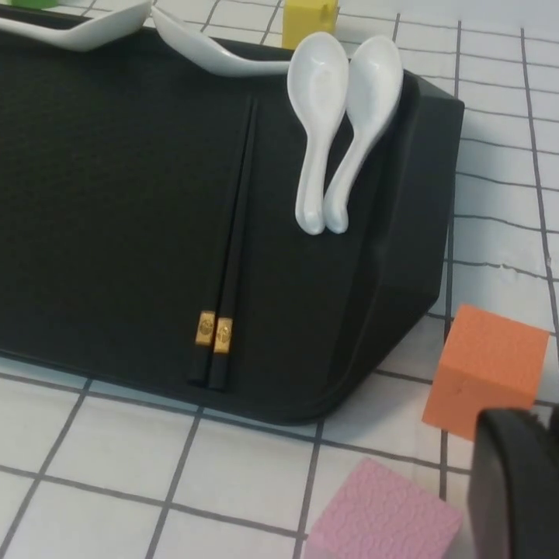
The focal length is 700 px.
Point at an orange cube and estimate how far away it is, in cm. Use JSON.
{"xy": [485, 363], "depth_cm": 24.8}
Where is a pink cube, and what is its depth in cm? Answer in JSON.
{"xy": [384, 515], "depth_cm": 21.1}
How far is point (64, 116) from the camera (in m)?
0.430
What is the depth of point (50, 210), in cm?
36.5
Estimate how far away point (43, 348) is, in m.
0.294
